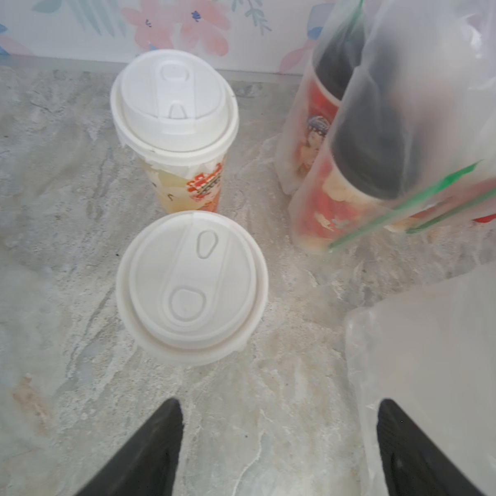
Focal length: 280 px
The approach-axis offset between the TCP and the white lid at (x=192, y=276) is 2.9 inches.
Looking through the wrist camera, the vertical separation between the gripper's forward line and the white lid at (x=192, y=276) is 0.2 inches up.
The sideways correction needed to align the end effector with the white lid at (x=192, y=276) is 2.1 inches left.
